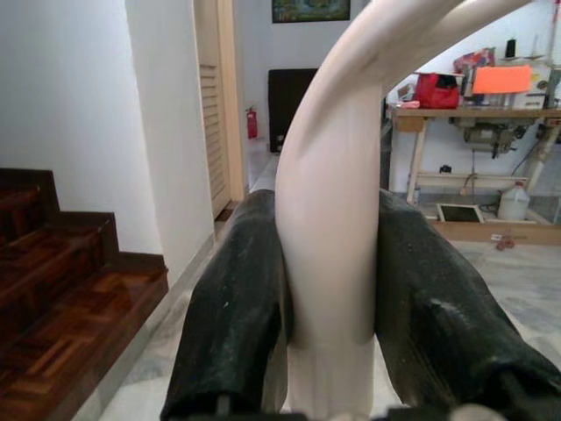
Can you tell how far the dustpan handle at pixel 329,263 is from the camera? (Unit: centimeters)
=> 6.6 centimeters
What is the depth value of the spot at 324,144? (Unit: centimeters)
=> 6.2 centimeters
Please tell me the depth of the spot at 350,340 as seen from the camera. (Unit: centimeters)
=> 7.4 centimeters
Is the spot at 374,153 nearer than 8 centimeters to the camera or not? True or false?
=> true
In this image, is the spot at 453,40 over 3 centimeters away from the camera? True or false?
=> true
